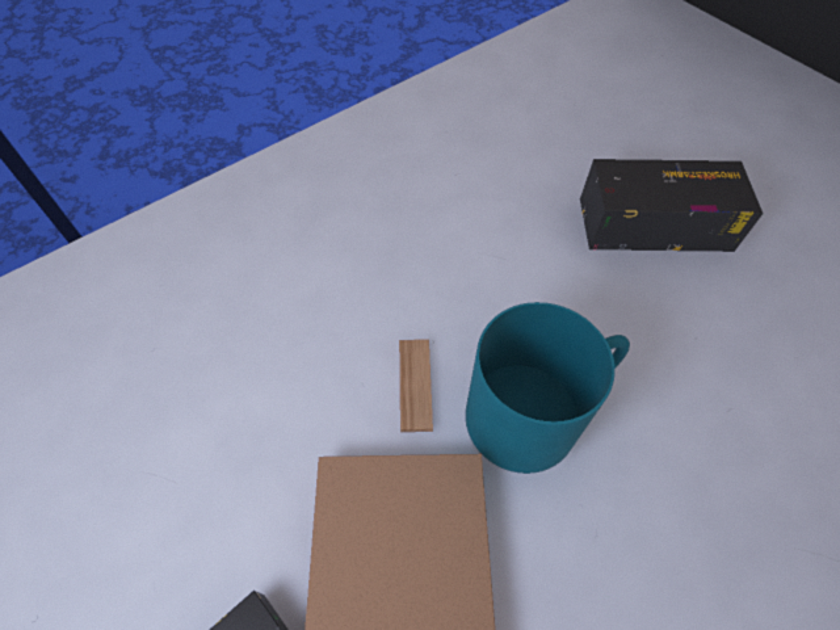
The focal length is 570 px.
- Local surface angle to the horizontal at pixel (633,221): 90°
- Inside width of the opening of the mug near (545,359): 95 millimetres
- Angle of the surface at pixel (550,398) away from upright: 90°
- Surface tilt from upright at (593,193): 1°
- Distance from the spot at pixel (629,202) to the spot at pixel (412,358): 265 millimetres
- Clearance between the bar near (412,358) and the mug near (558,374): 29 millimetres
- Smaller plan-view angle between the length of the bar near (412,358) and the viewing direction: 2°
